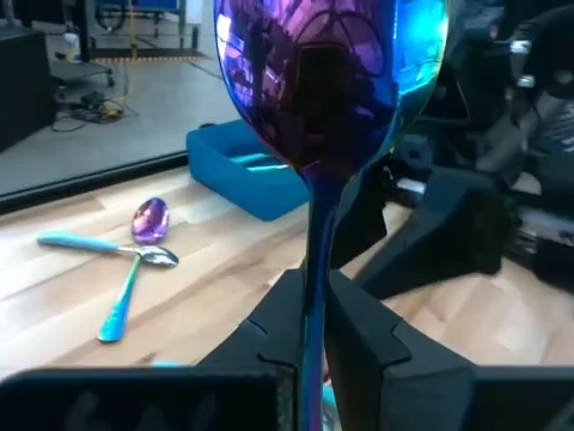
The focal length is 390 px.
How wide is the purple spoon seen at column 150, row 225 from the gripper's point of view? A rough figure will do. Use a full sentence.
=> The purple spoon seen at column 150, row 225 has a width of 4 centimetres.
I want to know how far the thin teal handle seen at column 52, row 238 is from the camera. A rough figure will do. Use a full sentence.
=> In camera coordinates, the thin teal handle seen at column 52, row 238 has a depth of 43 centimetres.
